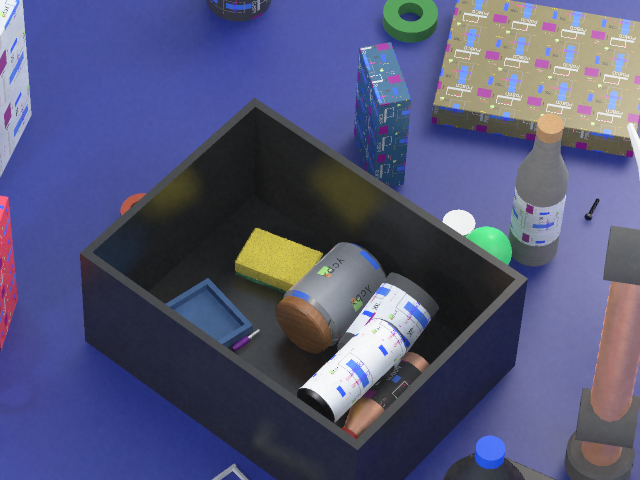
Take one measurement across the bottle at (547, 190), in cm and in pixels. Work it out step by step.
Actual size ≈ 5.9 cm
Edges: (515, 186), (565, 193)
Size in the image = √((565 − 515)² + (193 − 186)²) = 50 px
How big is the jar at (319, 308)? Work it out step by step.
Actual size ≈ 13.6 cm
Edges: (289, 338), (372, 256)
Size in the image = √((372 − 289)² + (338 − 256)²) = 117 px
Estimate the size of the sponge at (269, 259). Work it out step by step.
Actual size ≈ 8.1 cm
Edges: (242, 249), (305, 273)
Size in the image = √((305 − 242)² + (273 − 249)²) = 67 px
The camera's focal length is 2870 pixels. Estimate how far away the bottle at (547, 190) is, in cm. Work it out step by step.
Depth = focal length × actual size / size in the image = 2870 × 5.9 / 50 = 338.7 cm
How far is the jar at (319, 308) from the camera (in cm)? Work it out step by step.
Depth = focal length × actual size / size in the image = 2870 × 13.6 / 117 = 333.6 cm
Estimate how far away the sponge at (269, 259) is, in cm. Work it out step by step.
Depth = focal length × actual size / size in the image = 2870 × 8.1 / 67 = 347.0 cm
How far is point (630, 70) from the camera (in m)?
3.564
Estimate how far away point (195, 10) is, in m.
3.651
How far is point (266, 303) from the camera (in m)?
3.373
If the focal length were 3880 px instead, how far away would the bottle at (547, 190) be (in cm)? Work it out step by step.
Depth = focal length × actual size / size in the image = 3880 × 5.9 / 50 = 457.8 cm
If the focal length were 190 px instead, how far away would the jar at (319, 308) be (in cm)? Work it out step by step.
Depth = focal length × actual size / size in the image = 190 × 13.6 / 117 = 22.1 cm
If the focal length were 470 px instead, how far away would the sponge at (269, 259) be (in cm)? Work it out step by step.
Depth = focal length × actual size / size in the image = 470 × 8.1 / 67 = 56.8 cm
